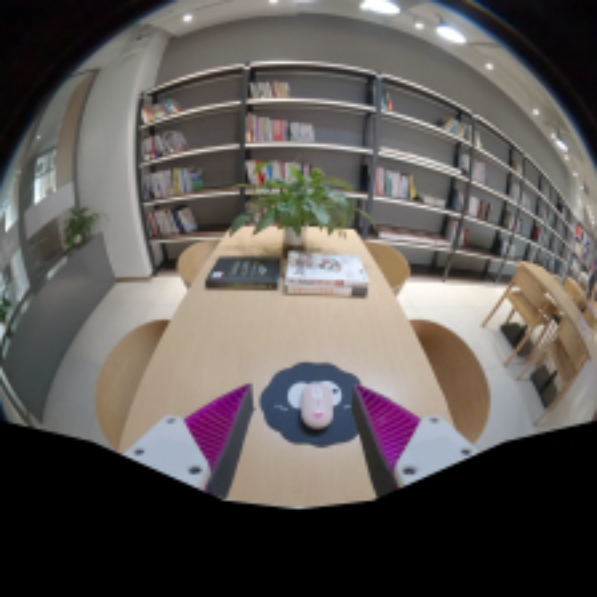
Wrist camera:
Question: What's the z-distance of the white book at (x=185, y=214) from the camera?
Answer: roughly 2066 millimetres

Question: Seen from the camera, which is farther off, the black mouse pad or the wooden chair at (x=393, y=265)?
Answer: the wooden chair

